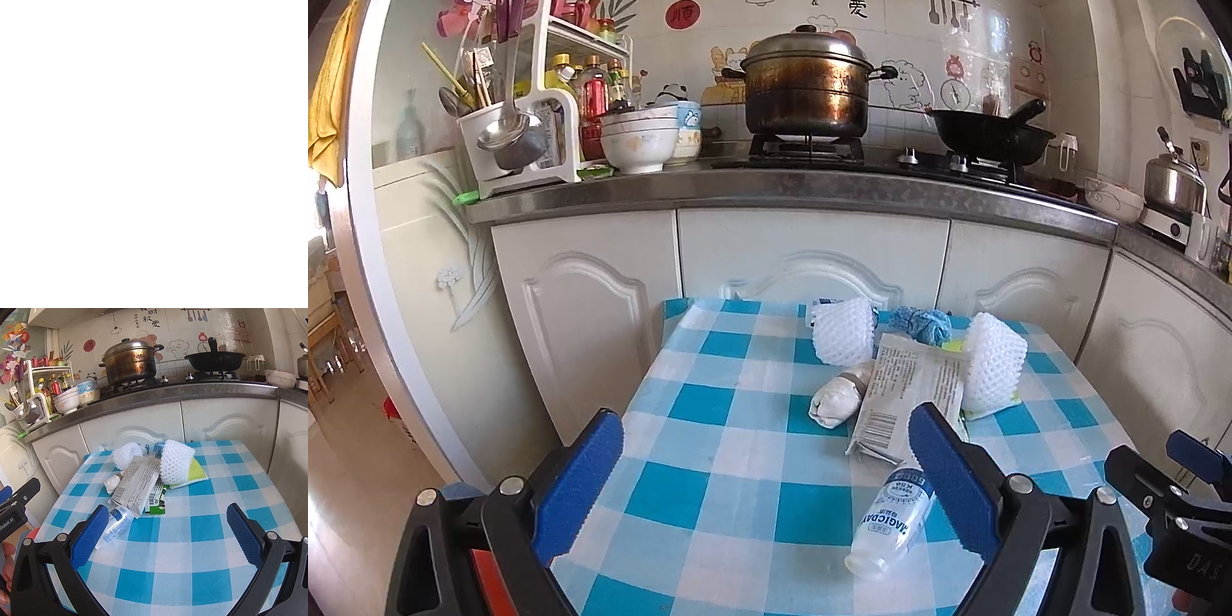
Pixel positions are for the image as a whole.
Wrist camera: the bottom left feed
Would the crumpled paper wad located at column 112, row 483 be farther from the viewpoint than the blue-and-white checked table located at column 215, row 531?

yes

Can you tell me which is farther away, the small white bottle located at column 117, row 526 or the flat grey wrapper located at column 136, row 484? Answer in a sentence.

Out of the small white bottle located at column 117, row 526 and the flat grey wrapper located at column 136, row 484, the one further from the camera is the flat grey wrapper.

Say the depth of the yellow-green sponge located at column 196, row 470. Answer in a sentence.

The yellow-green sponge located at column 196, row 470 lies at roughly 34.1 cm from the camera.

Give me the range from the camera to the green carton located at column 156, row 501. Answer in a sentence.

The green carton located at column 156, row 501 has a depth from the camera of 28.6 cm.

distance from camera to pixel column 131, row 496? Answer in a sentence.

Along the camera's viewing axis, pixel column 131, row 496 is 29.0 cm out.

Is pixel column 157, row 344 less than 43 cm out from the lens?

no

